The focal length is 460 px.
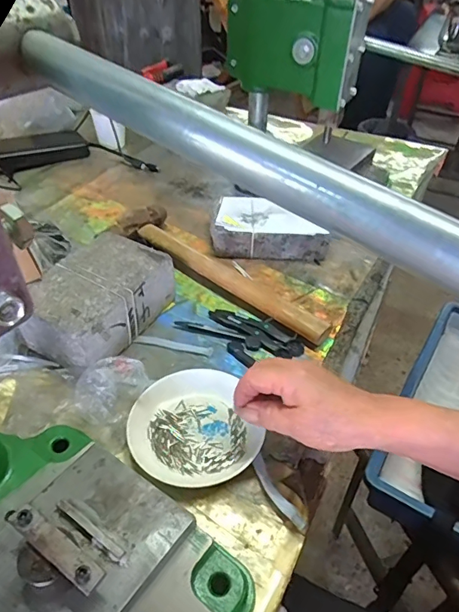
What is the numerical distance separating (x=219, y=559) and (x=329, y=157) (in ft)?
2.03

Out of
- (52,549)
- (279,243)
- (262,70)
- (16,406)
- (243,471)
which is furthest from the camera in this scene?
(262,70)

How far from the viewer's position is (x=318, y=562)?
32.38 inches

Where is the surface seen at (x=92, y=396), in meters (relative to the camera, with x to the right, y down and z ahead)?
(-0.119, 0.079, 0.403)

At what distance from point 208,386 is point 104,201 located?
0.39 meters

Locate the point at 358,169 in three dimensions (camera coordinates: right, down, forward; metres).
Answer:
(0.208, -0.217, 0.751)

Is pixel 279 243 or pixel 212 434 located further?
pixel 279 243

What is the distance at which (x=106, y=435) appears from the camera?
1.331 feet

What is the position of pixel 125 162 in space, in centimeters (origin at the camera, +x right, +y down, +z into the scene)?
(-17.1, -23.7, 79.0)

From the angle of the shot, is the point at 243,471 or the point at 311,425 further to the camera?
the point at 243,471

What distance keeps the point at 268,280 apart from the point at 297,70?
0.983 feet

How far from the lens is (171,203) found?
0.72 m

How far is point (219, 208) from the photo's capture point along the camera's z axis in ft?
2.03

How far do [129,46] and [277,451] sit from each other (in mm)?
1588

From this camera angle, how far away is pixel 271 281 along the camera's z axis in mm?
574

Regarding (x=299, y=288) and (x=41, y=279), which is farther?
(x=299, y=288)

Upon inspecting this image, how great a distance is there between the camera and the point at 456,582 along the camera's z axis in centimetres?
52.7

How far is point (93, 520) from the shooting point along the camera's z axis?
1.001 feet

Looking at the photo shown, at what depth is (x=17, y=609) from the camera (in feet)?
0.87

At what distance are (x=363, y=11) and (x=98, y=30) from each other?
4.098ft

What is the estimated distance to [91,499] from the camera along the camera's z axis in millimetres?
315

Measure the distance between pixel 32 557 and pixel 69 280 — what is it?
0.28 meters

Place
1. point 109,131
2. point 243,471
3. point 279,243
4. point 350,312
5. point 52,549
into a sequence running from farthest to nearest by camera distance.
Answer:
point 109,131 > point 279,243 > point 350,312 > point 243,471 > point 52,549
